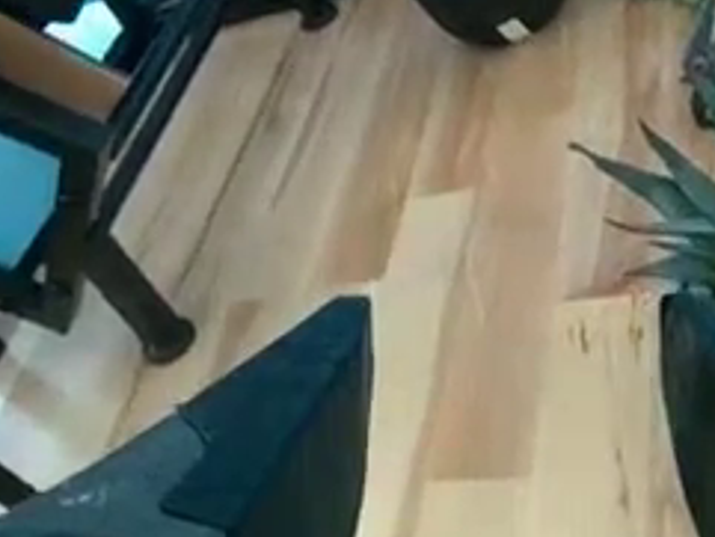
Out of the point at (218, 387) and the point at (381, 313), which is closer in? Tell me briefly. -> Going with the point at (218, 387).
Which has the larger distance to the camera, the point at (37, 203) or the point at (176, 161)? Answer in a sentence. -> The more distant is the point at (176, 161).
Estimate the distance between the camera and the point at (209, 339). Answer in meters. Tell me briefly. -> Close to 0.510 metres.
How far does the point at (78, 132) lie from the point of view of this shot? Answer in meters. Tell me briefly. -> About 0.414 metres.
